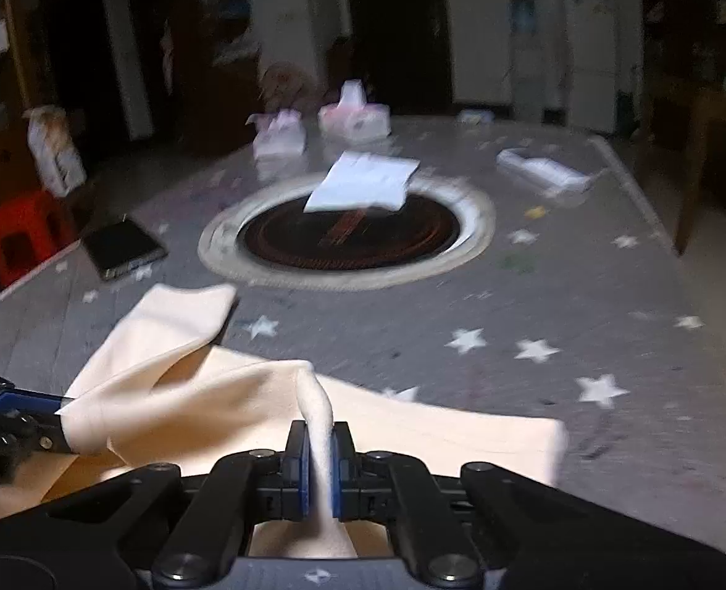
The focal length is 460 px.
how far away is pixel (x=536, y=139) from the camera in this shot
Approx. 780 mm.
What depth does the camera see pixel (x=650, y=65) at?
Approx. 3346 mm.
Pixel (x=259, y=239) or pixel (x=462, y=84): which one is farther away from the camera?
Pixel (x=462, y=84).
What distance separates pixel (x=425, y=76) from the camera?
Approx. 4360 mm.
